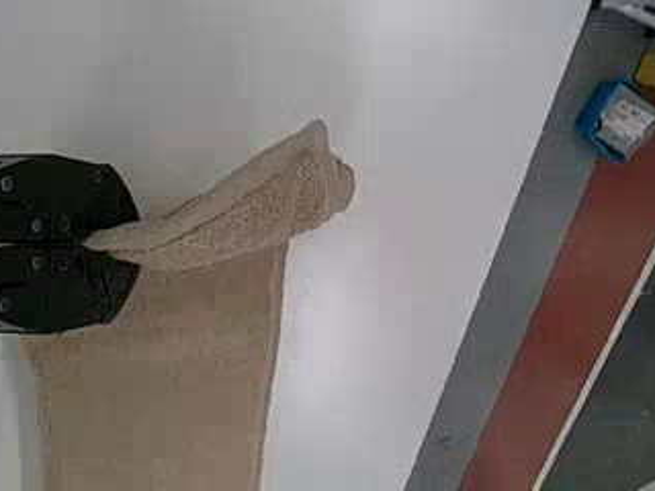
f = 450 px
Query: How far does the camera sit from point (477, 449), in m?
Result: 2.423
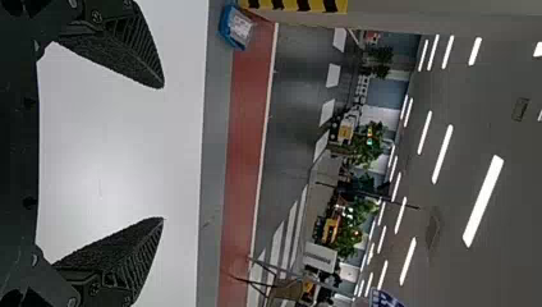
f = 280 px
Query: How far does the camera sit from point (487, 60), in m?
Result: 4.491
